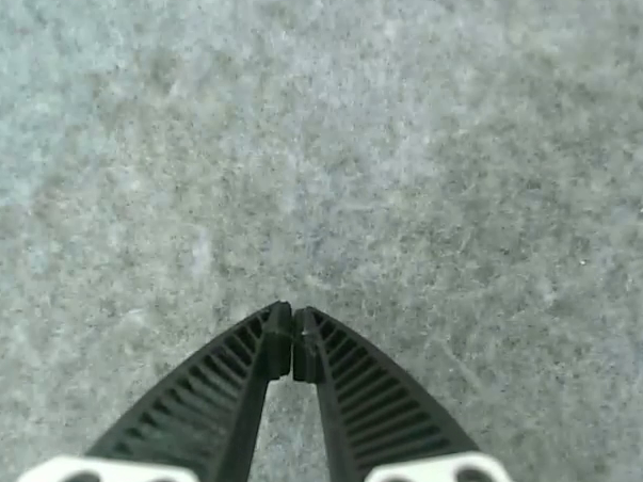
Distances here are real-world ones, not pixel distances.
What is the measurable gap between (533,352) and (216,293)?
0.093m

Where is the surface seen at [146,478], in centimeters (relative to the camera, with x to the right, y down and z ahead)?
(-2.5, 3.5, 7.1)

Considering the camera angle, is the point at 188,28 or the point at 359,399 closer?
the point at 359,399

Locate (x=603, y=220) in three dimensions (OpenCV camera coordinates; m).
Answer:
(0.084, -0.006, 0.142)

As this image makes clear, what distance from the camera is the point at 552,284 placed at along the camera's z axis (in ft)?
0.459

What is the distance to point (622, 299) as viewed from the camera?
0.139 metres

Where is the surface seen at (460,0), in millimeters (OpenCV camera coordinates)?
(44, -77, 153)

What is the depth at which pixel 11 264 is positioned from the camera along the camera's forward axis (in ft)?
0.460

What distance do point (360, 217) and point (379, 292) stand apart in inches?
0.91

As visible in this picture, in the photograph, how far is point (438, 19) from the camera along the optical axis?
0.498ft

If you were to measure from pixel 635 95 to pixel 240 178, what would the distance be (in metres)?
0.125

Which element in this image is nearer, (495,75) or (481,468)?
(481,468)

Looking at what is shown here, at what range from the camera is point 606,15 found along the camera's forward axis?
15.2cm

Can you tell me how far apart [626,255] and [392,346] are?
0.074m

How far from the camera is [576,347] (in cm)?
13.7

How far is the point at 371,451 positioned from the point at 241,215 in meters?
0.081

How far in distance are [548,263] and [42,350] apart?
0.147 meters

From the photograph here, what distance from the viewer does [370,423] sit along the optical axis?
0.292 ft

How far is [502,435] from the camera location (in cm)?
13.4

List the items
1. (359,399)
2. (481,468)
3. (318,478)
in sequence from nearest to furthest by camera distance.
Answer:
(481,468) < (359,399) < (318,478)

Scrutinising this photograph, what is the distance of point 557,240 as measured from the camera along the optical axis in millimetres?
142

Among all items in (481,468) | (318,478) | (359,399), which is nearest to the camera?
(481,468)
